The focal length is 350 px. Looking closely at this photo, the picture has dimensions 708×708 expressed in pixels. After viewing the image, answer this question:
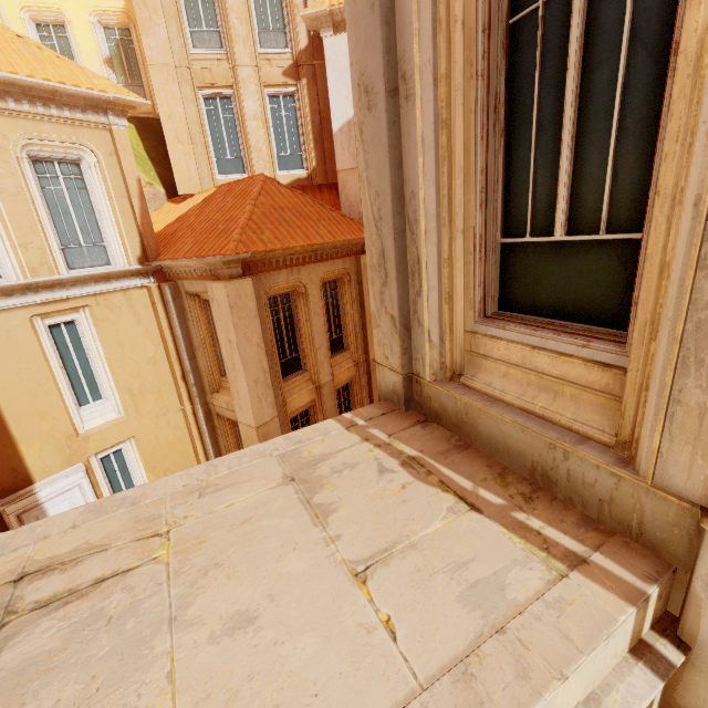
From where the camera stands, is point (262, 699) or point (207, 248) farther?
point (207, 248)

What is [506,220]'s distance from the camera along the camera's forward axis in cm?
267

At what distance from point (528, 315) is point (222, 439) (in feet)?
35.8

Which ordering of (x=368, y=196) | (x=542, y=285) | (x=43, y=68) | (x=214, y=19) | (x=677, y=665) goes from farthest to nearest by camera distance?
1. (x=214, y=19)
2. (x=43, y=68)
3. (x=368, y=196)
4. (x=542, y=285)
5. (x=677, y=665)

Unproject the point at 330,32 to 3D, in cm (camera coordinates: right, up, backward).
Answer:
(-77, 1034, -1139)

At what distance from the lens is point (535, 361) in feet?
8.24

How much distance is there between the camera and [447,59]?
7.92 feet

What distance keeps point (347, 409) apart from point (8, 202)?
10.9 metres

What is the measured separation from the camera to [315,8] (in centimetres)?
1094

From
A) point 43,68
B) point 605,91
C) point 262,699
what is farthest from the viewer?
point 43,68

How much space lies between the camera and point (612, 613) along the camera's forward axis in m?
1.60

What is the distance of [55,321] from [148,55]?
9.14 meters

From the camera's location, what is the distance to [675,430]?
5.41 ft

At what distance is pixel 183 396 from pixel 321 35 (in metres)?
12.4

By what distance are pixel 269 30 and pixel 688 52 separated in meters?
15.5

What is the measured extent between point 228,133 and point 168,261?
279 inches

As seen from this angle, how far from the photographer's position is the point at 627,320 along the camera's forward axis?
83.3 inches

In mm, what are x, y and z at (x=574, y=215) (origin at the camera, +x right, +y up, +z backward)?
(1394, 877, -2236)

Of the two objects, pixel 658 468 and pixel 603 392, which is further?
pixel 603 392

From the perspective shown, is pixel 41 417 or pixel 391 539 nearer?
pixel 391 539

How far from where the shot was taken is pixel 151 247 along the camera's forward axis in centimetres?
979

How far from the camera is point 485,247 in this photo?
274cm

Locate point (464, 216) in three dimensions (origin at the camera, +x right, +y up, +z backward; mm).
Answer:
(834, 1043, -2682)
